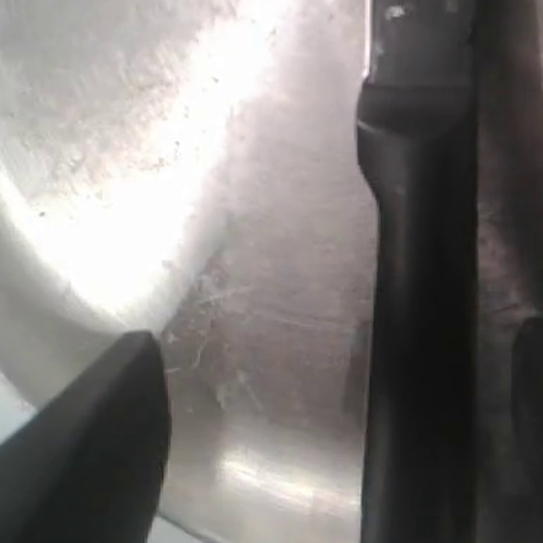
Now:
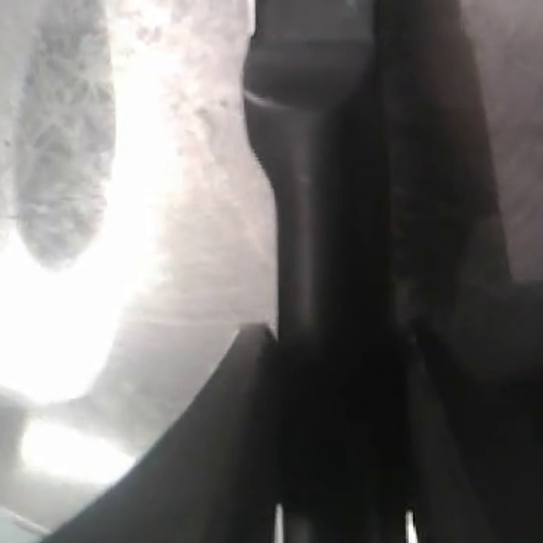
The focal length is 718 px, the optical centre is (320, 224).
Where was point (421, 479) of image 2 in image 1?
on the gripper
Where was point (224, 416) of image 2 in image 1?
on the gripper
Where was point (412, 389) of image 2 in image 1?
on the gripper
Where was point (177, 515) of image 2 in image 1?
on the gripper
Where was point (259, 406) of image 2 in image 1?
on the gripper
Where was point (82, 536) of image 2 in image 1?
on the gripper
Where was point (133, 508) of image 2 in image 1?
on the gripper
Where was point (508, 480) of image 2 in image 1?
on the gripper
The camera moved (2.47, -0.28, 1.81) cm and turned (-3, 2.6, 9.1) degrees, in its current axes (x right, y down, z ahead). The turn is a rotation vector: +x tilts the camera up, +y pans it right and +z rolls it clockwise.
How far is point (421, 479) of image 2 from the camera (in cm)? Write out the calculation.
Same point in image 1: it moves with the camera, so can't triangulate
Depth ≈ 9.9 cm
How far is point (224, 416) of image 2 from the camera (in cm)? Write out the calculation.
Same point in image 1: it moves with the camera, so can't triangulate
Depth ≈ 9.1 cm
